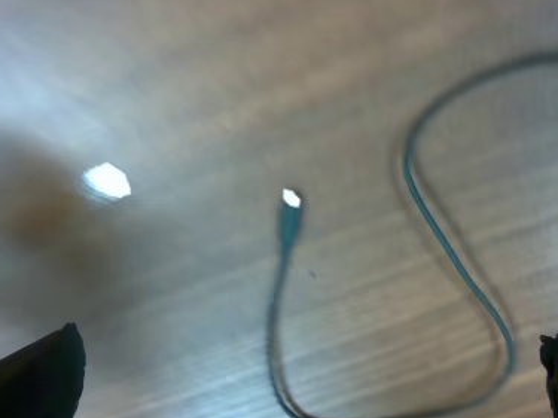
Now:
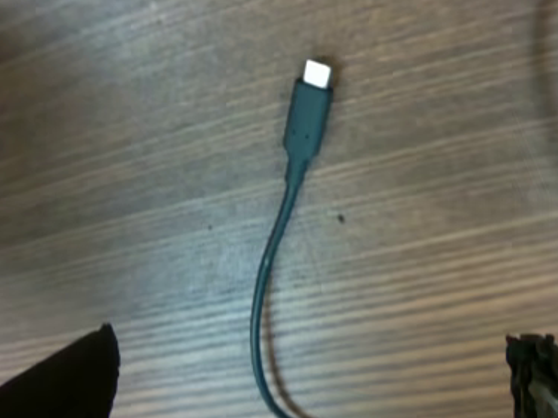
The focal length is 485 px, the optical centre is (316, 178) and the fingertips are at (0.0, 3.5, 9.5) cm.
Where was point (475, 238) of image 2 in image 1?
[386, 279]
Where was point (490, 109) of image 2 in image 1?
[378, 209]
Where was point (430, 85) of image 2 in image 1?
[347, 200]
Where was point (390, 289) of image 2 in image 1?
[345, 315]
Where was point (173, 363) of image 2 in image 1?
[217, 386]
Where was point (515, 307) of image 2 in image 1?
[416, 317]
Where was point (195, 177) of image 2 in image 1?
[229, 259]
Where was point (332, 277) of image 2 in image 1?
[311, 310]
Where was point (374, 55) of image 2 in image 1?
[318, 189]
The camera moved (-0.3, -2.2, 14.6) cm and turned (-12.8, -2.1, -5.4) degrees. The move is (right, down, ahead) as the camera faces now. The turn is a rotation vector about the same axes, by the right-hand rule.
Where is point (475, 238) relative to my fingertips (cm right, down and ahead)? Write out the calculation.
In image 1: (386, 279)
Lens distortion: small
Corrected for the turn = (386, 279) rotated by (12.8, 2.1, 5.4) degrees = (398, 176)
Disparity in x = 398 - 475 = -77 px
Pixels from centre = 398 - 316 = 82 px
Depth = (focal length · move right - pixels from centre · move ahead) / disparity = (485 · (-0.3) - 82 · 14.6) / (-77) = (-145.5 - 1197.2) / (-77) = -1342.7 / (-77) = 17.4 cm
Right of the camera = (x - centre x) · depth / focal length = (475 - 316) · 17.4 / 485 = 5.7 cm
Down from the camera = (y - centre y) · depth / focal length = (238 - 178) · 17.4 / 485 = 2.2 cm
Offset = (right, down, depth) - fingertips = (5.7, 2.2, 17.4) - (0.0, 3.5, 9.5) = (5.7, -1.3, 7.9) cm
Would the fingertips close on that exact spot? no
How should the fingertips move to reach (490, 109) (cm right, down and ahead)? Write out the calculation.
In image 1: (378, 209)
Lens distortion: small
Corrected for the turn = (378, 209) rotated by (12.8, 2.1, 5.4) degrees = (399, 107)
Disparity in x = 399 - 490 = -91 px
Pixels from centre = 399 - 316 = 83 px
Depth = (focal length · move right - pixels from centre · move ahead) / disparity = (485 · (-0.3) - 83 · 14.6) / (-91) = (-145.5 - 1211.8) / (-91) = -1357.3 / (-91) = 14.9 cm
Right of the camera = (x - centre x) · depth / focal length = (490 - 316) · 14.9 / 485 = 5.3 cm
Down from the camera = (y - centre y) · depth / focal length = (109 - 178) · 14.9 / 485 = -2.1 cm
Offset = (right, down, depth) - fingertips = (5.3, -2.1, 14.9) - (0.0, 3.5, 9.5) = (5.3, -5.6, 5.4) cm
Would the fingertips close on that exact spot? no
